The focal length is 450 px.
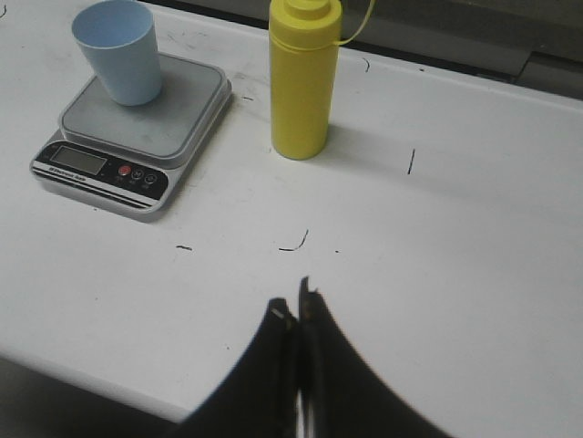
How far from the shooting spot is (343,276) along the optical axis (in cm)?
42.5

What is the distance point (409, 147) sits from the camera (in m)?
0.52

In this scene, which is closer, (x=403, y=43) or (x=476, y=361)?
(x=476, y=361)

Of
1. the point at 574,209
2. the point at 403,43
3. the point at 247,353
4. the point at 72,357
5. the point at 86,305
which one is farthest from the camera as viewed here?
the point at 403,43

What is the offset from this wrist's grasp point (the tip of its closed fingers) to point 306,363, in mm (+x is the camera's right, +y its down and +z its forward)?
(0, -2, -28)

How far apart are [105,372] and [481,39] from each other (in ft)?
1.75

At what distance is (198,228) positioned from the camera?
447 millimetres

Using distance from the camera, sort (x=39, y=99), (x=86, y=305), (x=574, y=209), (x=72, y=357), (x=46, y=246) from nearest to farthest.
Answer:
(x=72, y=357) → (x=86, y=305) → (x=46, y=246) → (x=574, y=209) → (x=39, y=99)

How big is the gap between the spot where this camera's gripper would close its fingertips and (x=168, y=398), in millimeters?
291

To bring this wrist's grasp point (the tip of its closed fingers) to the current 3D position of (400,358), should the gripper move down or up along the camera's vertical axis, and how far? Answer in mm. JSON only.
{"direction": "down", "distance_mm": 95}

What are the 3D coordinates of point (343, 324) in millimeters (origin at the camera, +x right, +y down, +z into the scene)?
(49, 103, 399)

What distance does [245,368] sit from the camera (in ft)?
0.26

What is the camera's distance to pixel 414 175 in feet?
1.62

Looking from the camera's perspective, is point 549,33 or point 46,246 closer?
point 46,246

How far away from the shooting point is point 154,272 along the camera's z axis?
42.1cm

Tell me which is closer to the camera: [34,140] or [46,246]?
[46,246]

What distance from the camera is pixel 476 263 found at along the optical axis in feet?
1.43

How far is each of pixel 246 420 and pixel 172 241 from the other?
1.279 feet

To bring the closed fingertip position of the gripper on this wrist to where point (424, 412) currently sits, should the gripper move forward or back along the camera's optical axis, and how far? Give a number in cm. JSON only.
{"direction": "forward", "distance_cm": 24.5}

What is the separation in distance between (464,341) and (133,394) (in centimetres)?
28.1

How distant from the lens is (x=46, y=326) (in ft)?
1.28

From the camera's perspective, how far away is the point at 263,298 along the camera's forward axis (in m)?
0.41

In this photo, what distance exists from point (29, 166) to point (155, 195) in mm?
135

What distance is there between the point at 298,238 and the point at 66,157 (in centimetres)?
25.3

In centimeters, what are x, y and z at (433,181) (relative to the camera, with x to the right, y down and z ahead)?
(15.7, -3.0, 49.0)

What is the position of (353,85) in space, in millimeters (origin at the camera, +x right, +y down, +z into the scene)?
(82, -155, 567)

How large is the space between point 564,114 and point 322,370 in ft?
1.94
